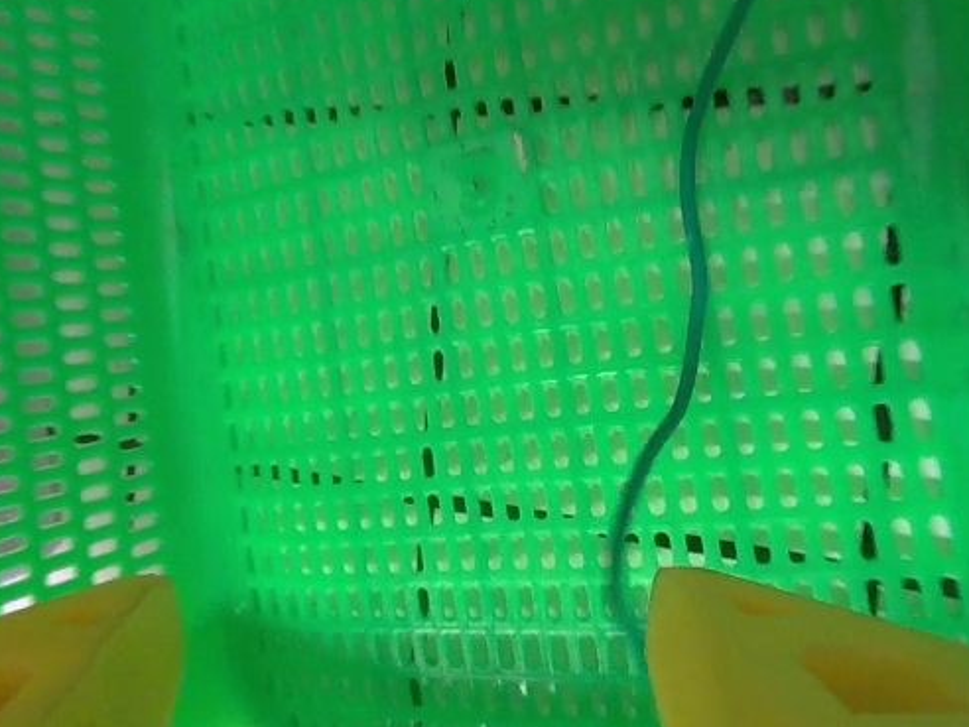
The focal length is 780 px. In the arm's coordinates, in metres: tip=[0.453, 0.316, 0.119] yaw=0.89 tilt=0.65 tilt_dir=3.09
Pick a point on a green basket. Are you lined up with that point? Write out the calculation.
Green basket: at (223, 229)
Where the gripper would land, going straight down: (582, 488)
Gap right in the image ≈ -0.097 m
Gap up in the image ≈ 0.069 m
Image right, in the arm's axes = (cos(yaw), sin(yaw)) = (cos(0.89), sin(0.89)) = (0.629, 0.777)
Image up, in the arm's axes = (-sin(yaw), cos(yaw)) = (-0.777, 0.629)
Move = gap right × image right + gap up × image up = -0.097 × (0.629, 0.777) + 0.069 × (-0.777, 0.629) = (-0.115, -0.032) m
New position = tip + move = (0.453, 0.316) + (-0.115, -0.032) = (0.338, 0.284) m
Length of the move = √((-0.115)² + (-0.032)²) = 0.119 m
Lined up (within 0.02 m)? 0.119 ≥ 0.02, so no
